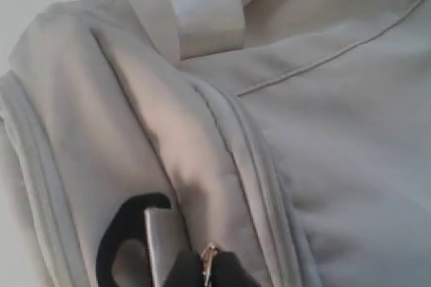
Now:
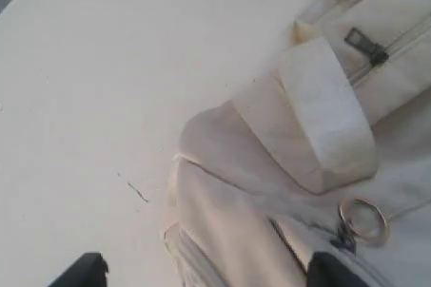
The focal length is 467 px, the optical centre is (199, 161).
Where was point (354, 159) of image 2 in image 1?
[213, 17]
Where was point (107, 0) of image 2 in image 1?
out of view
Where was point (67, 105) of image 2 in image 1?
out of view
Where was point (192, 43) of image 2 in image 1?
out of view
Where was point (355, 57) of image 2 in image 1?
out of view
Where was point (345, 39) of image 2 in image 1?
out of view
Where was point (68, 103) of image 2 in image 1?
out of view
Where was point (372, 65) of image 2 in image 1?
out of view
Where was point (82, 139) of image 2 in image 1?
out of view
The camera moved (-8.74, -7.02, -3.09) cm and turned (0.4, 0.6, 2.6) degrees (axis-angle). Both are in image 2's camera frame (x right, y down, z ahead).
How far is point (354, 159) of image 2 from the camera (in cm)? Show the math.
In image 1: (213, 17)
Lens distortion: small
Without the rotation = (213, 17) rotated by (-0.4, -0.6, -2.6) degrees = (202, 20)
Parallax in x = 202 - 354 = -152 px
Pixels from centre = 202 - 199 = 3 px
Depth = (focal length * move right - pixels from centre * move ahead) / parallax = (467 * (-8.74) - 3 * (-3.09)) / (-152) = (-4081.58 - (-9.27)) / (-152) = -4072.31 / (-152) = 26.8 cm
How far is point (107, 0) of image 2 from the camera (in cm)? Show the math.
In image 1: out of view, so can't triangulate
Estimated depth ≈ 46.9 cm
